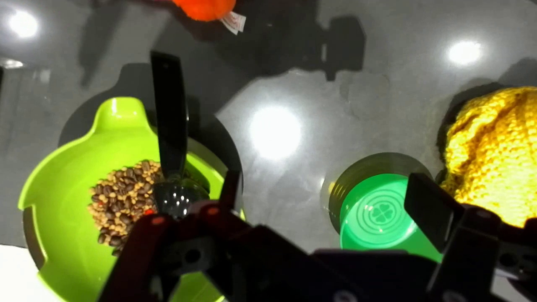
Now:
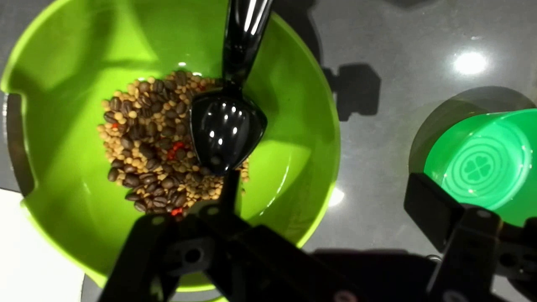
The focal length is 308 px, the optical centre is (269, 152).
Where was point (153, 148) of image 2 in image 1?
[130, 216]
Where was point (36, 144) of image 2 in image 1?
[43, 228]
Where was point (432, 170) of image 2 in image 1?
[341, 220]
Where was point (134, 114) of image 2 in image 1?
[113, 194]
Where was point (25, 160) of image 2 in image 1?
[36, 242]
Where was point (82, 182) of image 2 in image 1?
[78, 248]
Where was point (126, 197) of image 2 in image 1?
[112, 254]
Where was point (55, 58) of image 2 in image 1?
[52, 178]
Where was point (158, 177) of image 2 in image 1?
hidden
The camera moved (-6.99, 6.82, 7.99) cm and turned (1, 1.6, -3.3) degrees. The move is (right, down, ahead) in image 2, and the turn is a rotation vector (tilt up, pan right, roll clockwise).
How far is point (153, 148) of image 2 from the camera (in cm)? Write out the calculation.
Same point in image 1: (130, 216)
Lens distortion: small
Corrected for the turn = (130, 216) rotated by (-1, -1.6, 3.3) degrees = (115, 214)
Disparity in y = 214 - 148 = 66 px
Pixels from centre = 214 - 152 = 62 px
Depth = (focal length · move down - pixels from centre · move ahead) / disparity = (308 · 6.82 - 62 · 7.99) / 66 = (2100.56 - 495.38) / 66 = 1605.18 / 66 = 24.3 cm
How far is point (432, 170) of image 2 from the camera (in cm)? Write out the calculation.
Same point in image 1: (341, 220)
Lens distortion: small
Corrected for the turn = (341, 220) rotated by (-1, -1.6, 3.3) degrees = (328, 229)
Disparity in x = 328 - 432 = -104 px
Pixels from centre = 328 - 269 = 59 px
Depth = (focal length · move right - pixels from centre · move ahead) / disparity = (308 · (-6.99) - 59 · 7.99) / (-104) = (-2152.92 - 471.41) / (-104) = -2624.33 / (-104) = 25.2 cm
